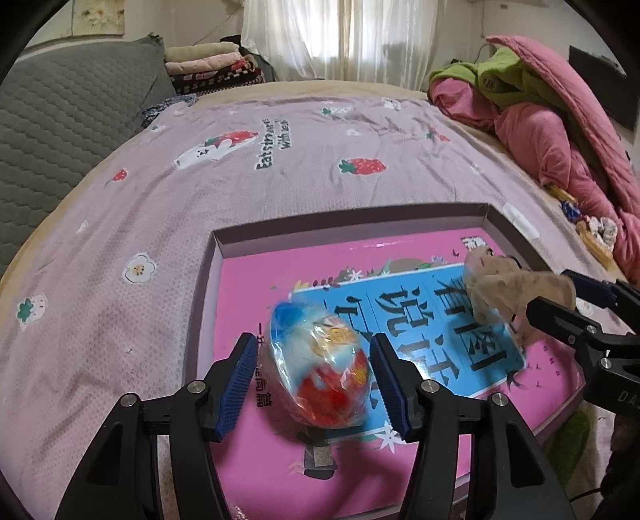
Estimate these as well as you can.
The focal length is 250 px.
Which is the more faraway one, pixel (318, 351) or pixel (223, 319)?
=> My answer is pixel (223, 319).
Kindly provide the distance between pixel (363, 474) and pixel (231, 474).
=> Roughly 0.07 m in a straight line.
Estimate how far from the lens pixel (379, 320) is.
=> The camera is 0.17 m from pixel (379, 320).
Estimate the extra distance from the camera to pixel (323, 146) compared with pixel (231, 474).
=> 0.28 m, approximately.
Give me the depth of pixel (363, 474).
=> Its depth is about 0.10 m.
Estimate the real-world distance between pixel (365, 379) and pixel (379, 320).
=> I get 0.08 m.
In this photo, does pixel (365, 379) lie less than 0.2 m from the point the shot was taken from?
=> Yes
